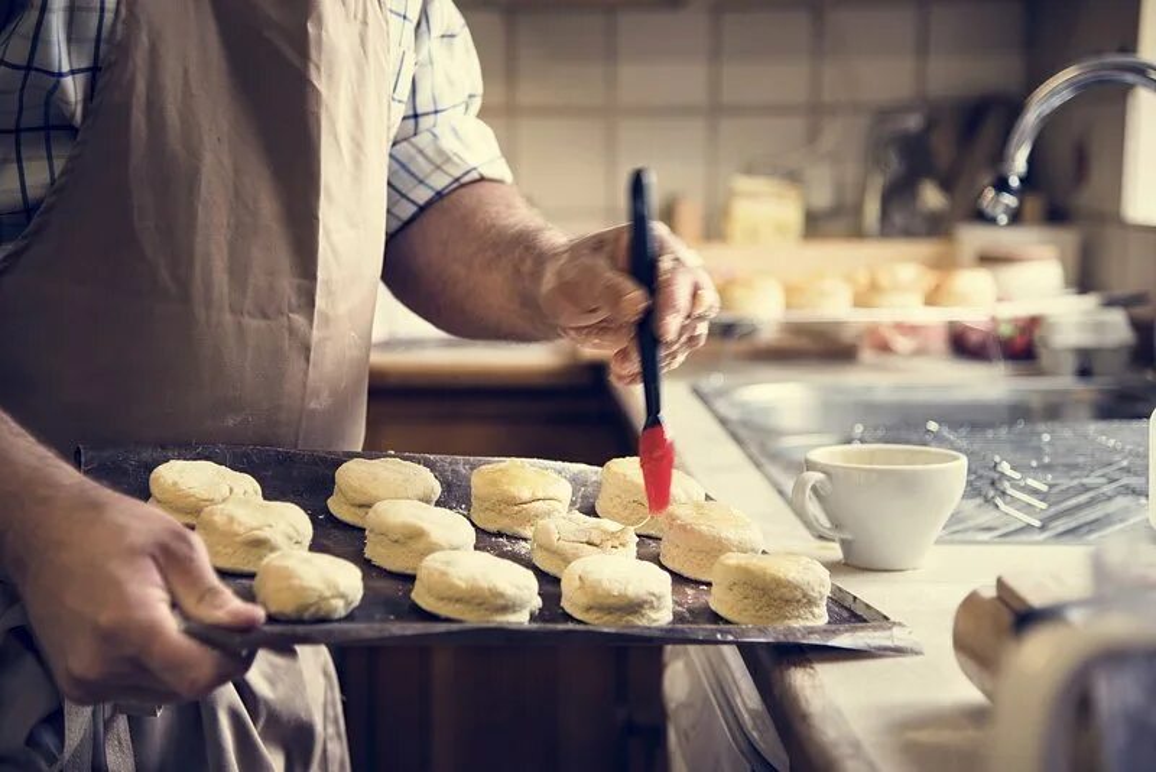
End to end, the dark metal tray at <412, 619> spans about 0.449 m.
The estimated width of the white coffee cup is 0.098 m.
Of the pastry brush and the raw dough round at <476, 587>, the object with the longer maximum extent is the pastry brush.
The raw dough round at <476, 587> sits 1.118 m from the camera.
